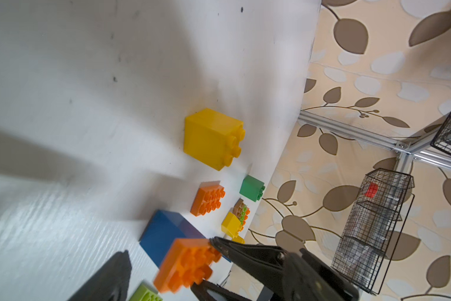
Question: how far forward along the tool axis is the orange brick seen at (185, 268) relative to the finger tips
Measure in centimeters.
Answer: approx. 3.3 centimeters

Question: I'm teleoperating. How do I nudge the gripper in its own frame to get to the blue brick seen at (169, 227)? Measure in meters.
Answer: left 0.032 meters, down 0.040 meters, forward 0.059 meters

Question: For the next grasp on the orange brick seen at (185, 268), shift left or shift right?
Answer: left

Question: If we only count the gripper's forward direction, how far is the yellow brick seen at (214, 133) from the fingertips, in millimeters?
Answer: approx. 74 millimeters

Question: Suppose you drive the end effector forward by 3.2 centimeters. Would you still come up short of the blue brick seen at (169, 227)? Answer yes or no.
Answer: yes

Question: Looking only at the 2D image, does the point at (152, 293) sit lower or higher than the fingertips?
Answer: lower

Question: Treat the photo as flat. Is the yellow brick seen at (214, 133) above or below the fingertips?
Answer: above

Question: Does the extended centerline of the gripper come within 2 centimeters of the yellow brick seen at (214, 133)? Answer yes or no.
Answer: no

